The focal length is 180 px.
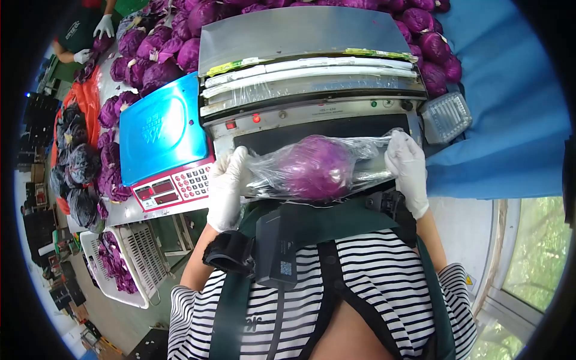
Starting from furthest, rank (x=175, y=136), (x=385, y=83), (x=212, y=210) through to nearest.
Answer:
(x=175, y=136) > (x=385, y=83) > (x=212, y=210)

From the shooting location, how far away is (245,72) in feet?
0.956

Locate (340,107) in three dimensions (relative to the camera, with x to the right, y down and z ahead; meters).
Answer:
(0.089, -0.151, 0.349)

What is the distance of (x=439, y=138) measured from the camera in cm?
40.5

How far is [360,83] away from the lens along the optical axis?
0.985 ft

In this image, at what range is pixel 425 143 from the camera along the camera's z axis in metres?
0.472

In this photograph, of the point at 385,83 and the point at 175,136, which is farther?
the point at 175,136

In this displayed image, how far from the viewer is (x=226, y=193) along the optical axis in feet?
0.758

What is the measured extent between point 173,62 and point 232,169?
41.9 cm

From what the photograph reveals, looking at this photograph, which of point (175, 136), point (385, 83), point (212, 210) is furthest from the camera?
point (175, 136)

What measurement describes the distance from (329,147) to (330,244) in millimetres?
137

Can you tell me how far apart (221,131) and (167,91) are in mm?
197

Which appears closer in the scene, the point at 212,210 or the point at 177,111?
the point at 212,210

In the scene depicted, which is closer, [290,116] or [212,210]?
[212,210]

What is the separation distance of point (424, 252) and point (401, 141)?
0.155 m

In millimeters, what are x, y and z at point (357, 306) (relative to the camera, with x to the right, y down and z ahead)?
(49, 100, 117)

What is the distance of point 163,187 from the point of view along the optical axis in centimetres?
38.0

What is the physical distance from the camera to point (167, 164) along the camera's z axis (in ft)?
1.145

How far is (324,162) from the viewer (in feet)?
0.817

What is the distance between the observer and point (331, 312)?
0.395ft

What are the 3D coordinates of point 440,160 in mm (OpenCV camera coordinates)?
(416, -59, 411)

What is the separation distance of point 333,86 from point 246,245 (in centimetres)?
29.6

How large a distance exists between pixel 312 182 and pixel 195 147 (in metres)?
0.265
